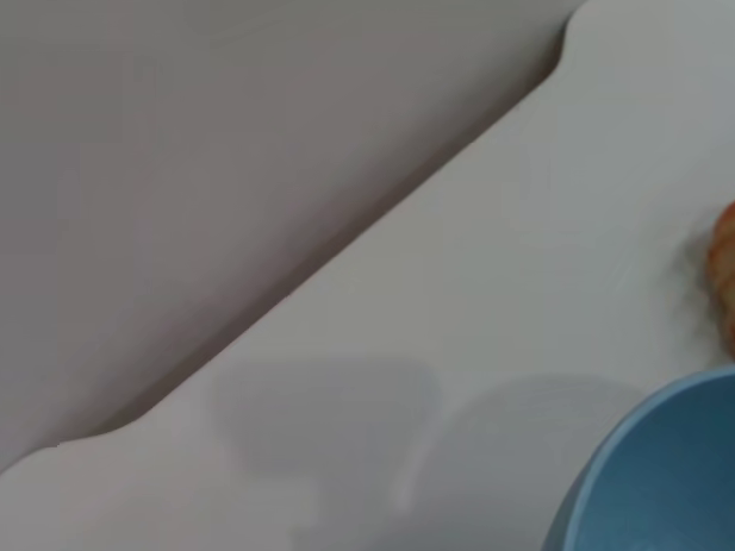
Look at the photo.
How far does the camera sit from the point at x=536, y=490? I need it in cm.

Somewhere near 31.8cm.

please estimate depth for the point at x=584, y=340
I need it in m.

The depth is 0.351m.

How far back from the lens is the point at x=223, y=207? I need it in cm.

The depth is 33.5cm.

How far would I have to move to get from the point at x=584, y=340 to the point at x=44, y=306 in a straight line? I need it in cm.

The distance is about 24.2cm.

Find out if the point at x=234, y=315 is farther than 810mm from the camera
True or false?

false

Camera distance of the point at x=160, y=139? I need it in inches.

Approximately 11.1in.

